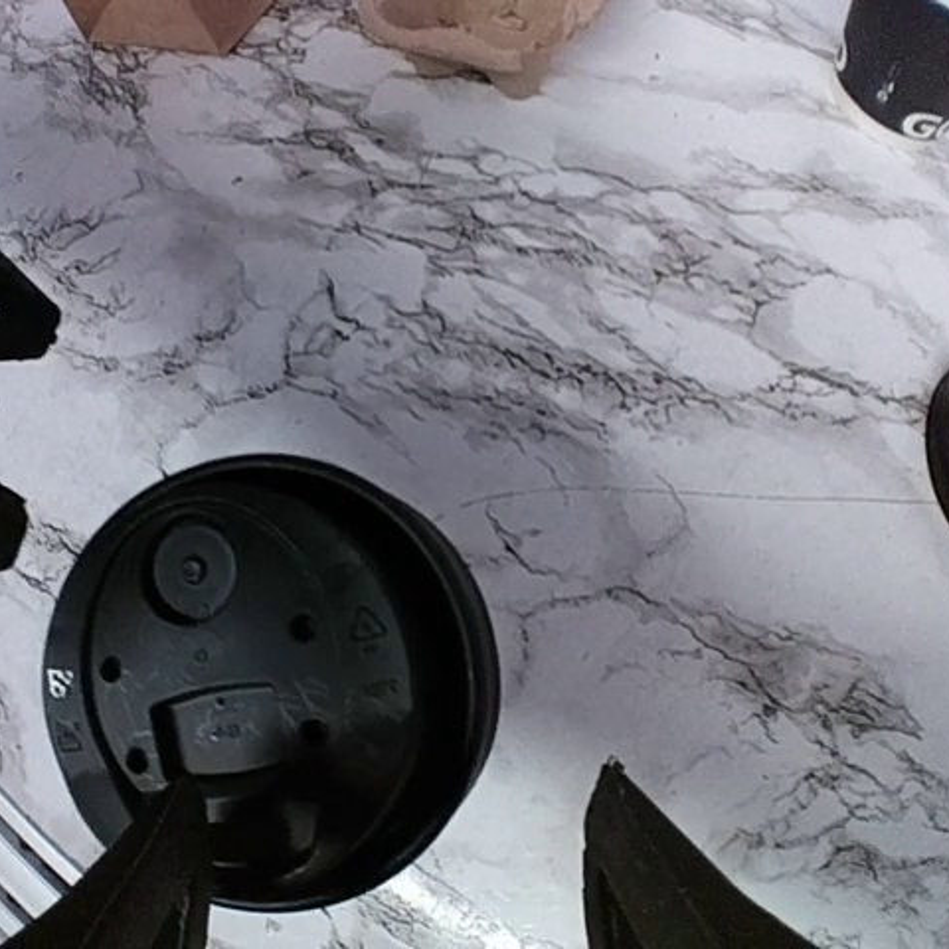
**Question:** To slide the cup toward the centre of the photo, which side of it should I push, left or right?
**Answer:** Right.

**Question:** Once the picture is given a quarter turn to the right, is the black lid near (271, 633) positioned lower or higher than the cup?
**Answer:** Higher.

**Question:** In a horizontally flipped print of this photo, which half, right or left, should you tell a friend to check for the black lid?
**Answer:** Right.

